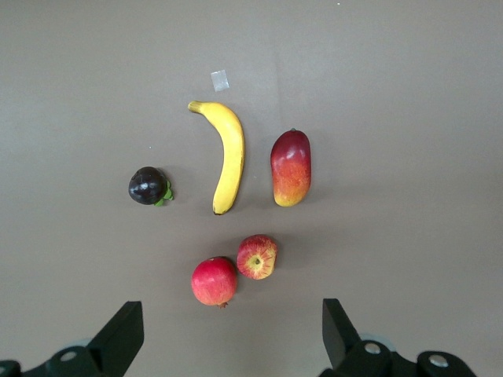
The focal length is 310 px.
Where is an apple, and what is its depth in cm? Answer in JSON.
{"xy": [257, 250], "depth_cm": 48.1}
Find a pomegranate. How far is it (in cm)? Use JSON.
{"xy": [215, 276], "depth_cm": 49.1}
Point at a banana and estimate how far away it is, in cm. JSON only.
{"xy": [217, 113], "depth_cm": 47.5}
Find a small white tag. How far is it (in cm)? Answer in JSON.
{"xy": [218, 76], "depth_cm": 48.9}
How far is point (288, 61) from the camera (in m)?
0.48
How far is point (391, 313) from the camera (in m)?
0.55
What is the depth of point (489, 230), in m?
0.51
